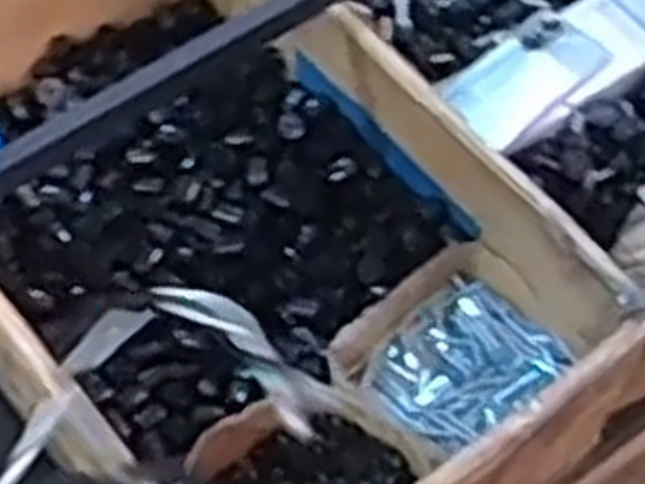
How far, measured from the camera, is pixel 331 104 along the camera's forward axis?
1059 mm

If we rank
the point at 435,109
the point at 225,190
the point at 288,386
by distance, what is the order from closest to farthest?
the point at 288,386
the point at 435,109
the point at 225,190

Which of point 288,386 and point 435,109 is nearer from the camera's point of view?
point 288,386

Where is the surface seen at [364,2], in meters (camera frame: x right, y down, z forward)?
(0.037, -0.207, 1.157)

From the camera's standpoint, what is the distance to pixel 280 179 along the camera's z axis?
3.423 feet

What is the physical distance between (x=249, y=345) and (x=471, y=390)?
444mm

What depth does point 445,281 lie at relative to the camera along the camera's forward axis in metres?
0.992

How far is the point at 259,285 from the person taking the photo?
100.8 centimetres

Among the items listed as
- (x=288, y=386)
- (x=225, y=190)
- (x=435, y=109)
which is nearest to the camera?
(x=288, y=386)

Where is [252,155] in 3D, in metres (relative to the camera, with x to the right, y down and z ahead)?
(-0.054, -0.067, 1.046)

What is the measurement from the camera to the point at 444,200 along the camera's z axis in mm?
1008

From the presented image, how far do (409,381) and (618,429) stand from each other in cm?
17.1

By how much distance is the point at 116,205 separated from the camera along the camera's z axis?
1.025 meters

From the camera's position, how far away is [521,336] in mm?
977

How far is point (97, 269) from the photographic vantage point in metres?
0.983

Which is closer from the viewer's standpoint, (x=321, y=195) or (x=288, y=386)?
(x=288, y=386)

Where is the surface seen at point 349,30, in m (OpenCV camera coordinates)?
(0.020, -0.156, 0.988)

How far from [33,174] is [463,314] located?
1.111 ft

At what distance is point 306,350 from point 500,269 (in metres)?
0.155

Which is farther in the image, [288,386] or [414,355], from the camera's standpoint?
[414,355]

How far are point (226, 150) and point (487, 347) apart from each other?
0.256 metres

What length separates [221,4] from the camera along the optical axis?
1144 mm

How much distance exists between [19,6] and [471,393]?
0.443 meters
